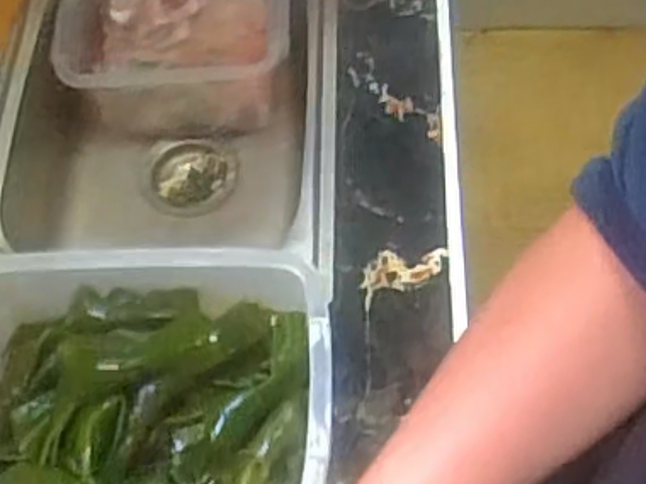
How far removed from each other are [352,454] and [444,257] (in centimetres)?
18.0

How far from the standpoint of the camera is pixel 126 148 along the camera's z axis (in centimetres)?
102.1

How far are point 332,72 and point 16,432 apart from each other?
43.6 cm

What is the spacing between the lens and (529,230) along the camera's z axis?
1.53 metres

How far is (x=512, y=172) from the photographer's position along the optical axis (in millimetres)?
1613

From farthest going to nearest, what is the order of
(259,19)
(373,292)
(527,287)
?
(259,19), (373,292), (527,287)

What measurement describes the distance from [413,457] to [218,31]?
643 mm

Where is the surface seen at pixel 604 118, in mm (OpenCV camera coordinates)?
(488, -216, 1626)

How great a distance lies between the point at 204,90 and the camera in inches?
37.06

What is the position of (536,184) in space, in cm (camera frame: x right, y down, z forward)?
(36.1, -10.0, 160.2)

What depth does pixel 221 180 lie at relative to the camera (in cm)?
101.9

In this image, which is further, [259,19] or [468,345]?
[259,19]

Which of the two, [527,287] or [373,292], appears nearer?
[527,287]

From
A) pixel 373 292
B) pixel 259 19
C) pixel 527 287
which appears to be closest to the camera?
pixel 527 287

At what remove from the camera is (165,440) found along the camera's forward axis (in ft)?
2.07

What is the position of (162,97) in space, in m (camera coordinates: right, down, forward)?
(-0.162, -0.147, 0.953)

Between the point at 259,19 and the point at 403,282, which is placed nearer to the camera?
the point at 403,282

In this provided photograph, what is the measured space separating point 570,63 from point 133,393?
1239 millimetres

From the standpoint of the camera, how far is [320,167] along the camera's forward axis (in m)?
0.84

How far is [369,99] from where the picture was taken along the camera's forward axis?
0.87m

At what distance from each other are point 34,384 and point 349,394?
0.23m

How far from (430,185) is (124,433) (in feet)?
1.15

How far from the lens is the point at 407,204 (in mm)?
818
